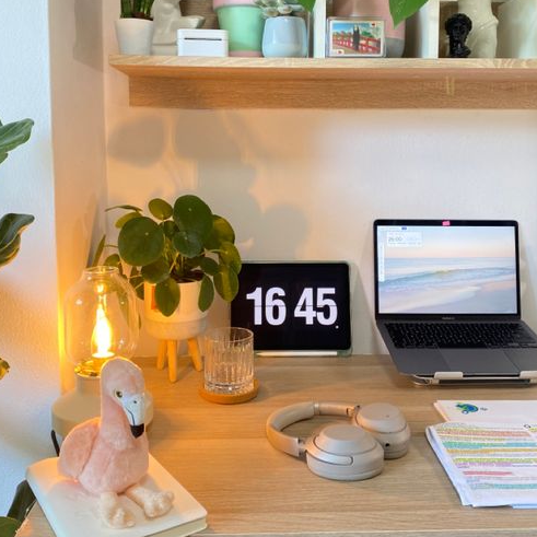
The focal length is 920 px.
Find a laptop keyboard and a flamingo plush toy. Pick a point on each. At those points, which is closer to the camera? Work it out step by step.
Laptop keyboard: pixel (459, 335), depth ≈ 178.6 cm
Flamingo plush toy: pixel (115, 448), depth ≈ 126.4 cm
Compare the depths: 126.4 < 178.6
Closer to the camera: flamingo plush toy
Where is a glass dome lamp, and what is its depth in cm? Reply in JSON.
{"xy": [94, 339], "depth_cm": 150.5}
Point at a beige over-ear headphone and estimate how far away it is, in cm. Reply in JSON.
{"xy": [342, 438], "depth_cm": 136.2}
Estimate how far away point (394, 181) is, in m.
1.876
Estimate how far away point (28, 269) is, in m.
1.481
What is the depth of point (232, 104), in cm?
183.1
